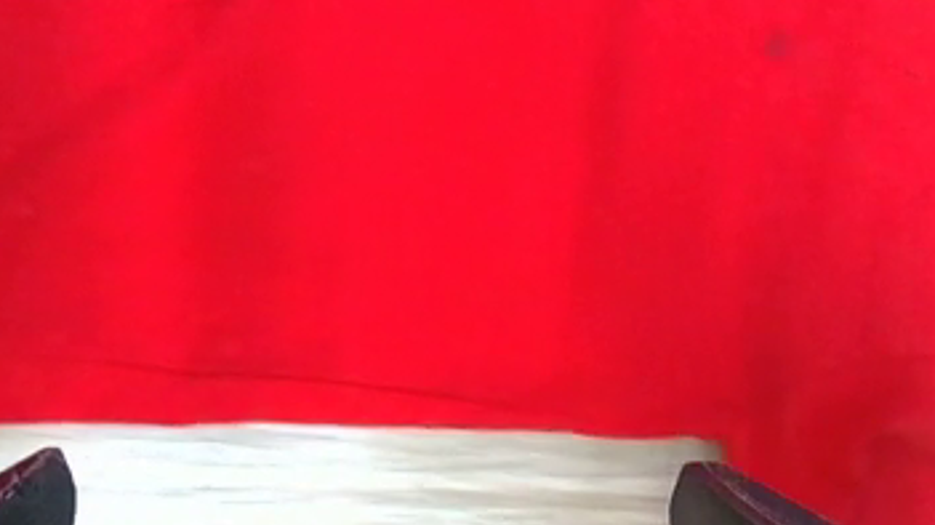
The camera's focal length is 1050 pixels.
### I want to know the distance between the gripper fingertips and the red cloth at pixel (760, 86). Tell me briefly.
Looks like 9.7 inches.

